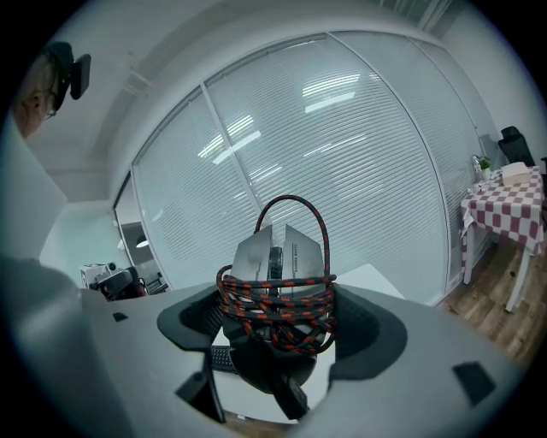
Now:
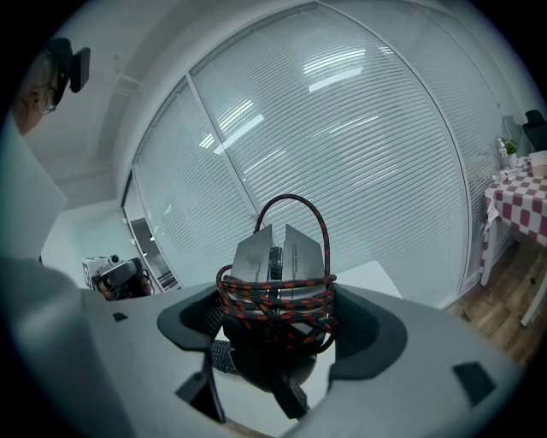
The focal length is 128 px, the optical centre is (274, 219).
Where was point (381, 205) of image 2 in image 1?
[371, 217]
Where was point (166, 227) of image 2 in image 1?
[162, 231]
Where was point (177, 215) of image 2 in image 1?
[179, 221]
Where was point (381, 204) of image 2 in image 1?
[371, 216]
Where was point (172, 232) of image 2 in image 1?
[171, 238]
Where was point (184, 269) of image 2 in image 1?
[180, 277]
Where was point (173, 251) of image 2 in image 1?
[169, 258]
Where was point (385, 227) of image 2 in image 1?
[375, 235]
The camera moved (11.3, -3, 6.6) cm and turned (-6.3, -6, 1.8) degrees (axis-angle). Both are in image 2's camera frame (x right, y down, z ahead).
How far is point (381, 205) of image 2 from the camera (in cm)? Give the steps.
In image 1: (371, 217)
Lens distortion: too large to triangulate
Estimated depth: about 48.8 cm
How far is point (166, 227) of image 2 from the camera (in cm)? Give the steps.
In image 1: (162, 231)
Lens distortion: too large to triangulate
Estimated depth: about 91.9 cm
